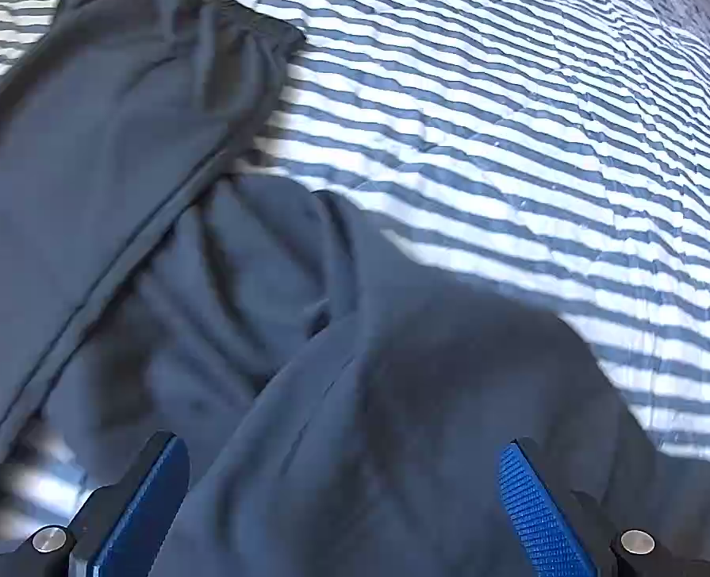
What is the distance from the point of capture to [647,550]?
0.064 m

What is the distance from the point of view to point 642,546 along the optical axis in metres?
0.065

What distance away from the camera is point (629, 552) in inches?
2.53

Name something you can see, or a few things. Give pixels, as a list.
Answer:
- striped quilt [541, 99]
- pants [40, 209]

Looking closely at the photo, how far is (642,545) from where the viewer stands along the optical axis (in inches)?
2.56
